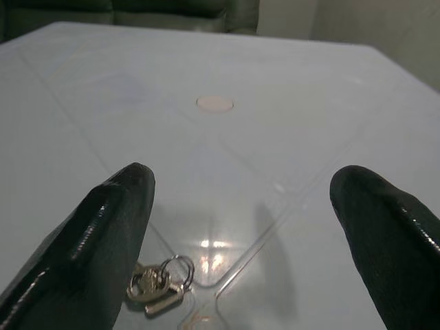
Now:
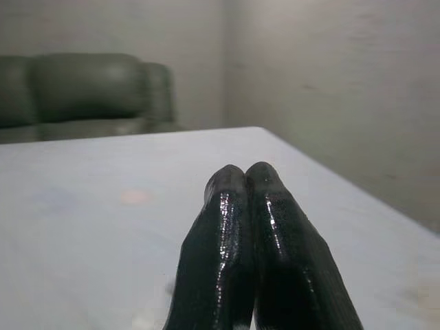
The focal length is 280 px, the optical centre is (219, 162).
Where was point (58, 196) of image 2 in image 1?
[132, 82]
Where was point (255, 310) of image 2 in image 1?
on the gripper
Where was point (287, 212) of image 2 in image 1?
on the gripper
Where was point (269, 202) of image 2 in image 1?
on the gripper
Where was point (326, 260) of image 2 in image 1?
on the gripper
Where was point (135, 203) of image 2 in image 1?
[218, 107]
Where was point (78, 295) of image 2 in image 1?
hidden
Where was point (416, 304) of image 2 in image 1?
out of view
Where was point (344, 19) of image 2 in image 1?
out of view
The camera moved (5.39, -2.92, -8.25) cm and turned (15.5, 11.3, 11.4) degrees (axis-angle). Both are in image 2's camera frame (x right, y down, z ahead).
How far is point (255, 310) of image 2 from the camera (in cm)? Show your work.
Match in image 1: it moves with the camera, so can't triangulate
Estimated depth ≈ 6.7 cm
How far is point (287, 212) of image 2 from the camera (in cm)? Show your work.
Match in image 1: it moves with the camera, so can't triangulate
Estimated depth ≈ 6.7 cm
